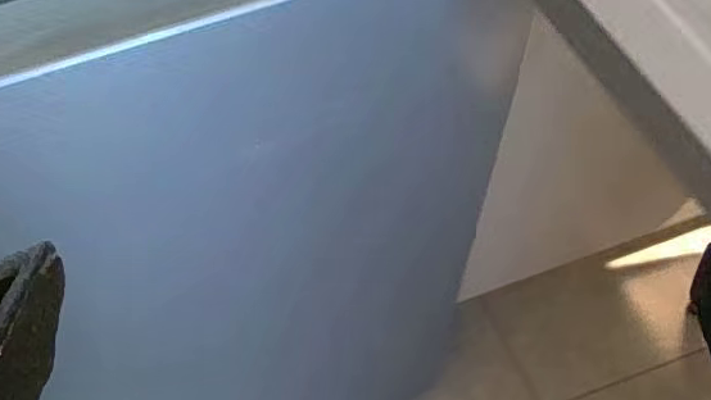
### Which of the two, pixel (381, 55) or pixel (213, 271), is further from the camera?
Pixel (213, 271)

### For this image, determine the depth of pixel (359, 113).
0.587 m

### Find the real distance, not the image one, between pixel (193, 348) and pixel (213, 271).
0.119 m

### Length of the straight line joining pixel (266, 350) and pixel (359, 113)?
0.320 m

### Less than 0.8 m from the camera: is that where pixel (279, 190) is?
Yep

